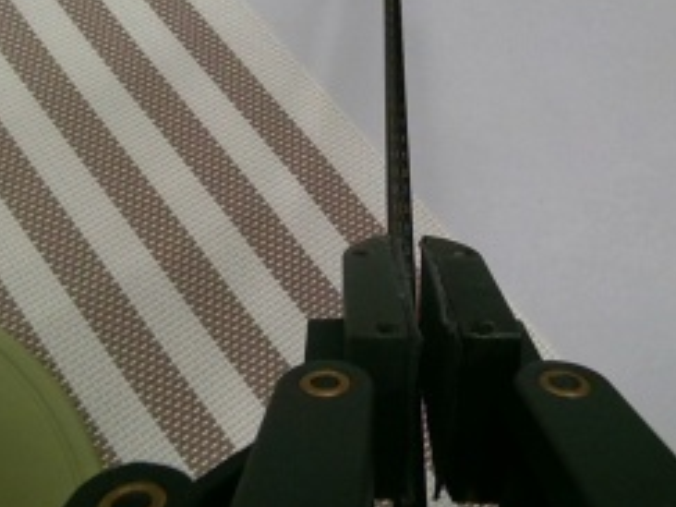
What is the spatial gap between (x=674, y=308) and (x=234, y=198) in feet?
0.438

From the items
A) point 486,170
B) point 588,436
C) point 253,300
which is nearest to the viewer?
point 588,436

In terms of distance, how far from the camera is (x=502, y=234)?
17.8cm

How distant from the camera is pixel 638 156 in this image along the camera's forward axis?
0.194 m

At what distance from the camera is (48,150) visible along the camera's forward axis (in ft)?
0.559

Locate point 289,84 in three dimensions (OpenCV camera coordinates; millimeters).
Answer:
(-15, -53, 188)

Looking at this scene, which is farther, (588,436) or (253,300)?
(253,300)

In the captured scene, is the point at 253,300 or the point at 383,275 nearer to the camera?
the point at 383,275

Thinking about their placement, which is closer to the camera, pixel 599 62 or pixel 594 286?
pixel 594 286

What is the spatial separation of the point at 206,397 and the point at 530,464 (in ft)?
0.330

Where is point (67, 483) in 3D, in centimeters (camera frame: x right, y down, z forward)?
(-6.0, 5.1, 13.4)

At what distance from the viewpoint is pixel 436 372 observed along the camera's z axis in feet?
0.281

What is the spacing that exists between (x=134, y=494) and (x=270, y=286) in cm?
10.6

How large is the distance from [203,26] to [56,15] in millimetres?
44

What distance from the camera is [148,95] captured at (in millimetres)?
180

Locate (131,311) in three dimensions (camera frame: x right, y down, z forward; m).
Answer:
(-0.053, 0.015, 0.157)

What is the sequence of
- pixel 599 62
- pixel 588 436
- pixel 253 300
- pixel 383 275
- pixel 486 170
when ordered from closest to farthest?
1. pixel 588 436
2. pixel 383 275
3. pixel 253 300
4. pixel 486 170
5. pixel 599 62

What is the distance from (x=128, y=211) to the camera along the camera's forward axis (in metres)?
0.166

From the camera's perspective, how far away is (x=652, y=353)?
16.9 centimetres

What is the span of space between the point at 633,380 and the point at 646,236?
0.152ft

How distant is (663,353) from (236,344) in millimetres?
121

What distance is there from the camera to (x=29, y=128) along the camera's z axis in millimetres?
172

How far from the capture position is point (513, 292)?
0.171 meters
